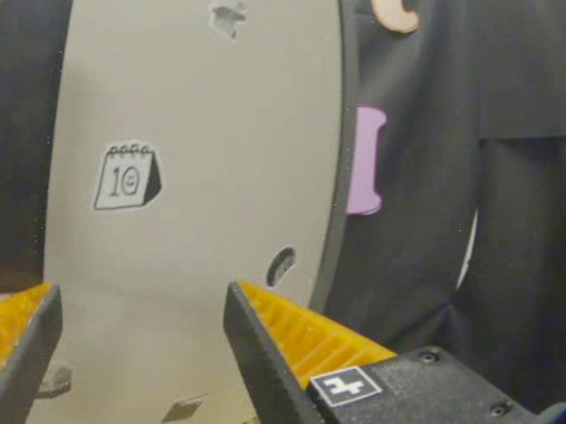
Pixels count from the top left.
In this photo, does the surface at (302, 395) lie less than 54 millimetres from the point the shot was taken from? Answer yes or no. No
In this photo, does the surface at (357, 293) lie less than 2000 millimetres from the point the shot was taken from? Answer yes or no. Yes
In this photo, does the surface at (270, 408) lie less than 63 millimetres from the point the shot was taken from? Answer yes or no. No
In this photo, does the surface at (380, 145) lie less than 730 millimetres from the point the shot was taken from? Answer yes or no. No
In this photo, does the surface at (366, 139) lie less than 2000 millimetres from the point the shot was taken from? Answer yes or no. Yes
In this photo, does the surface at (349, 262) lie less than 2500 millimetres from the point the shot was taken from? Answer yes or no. Yes
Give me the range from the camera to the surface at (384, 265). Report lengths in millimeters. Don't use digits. One thousand eighty-five millimetres
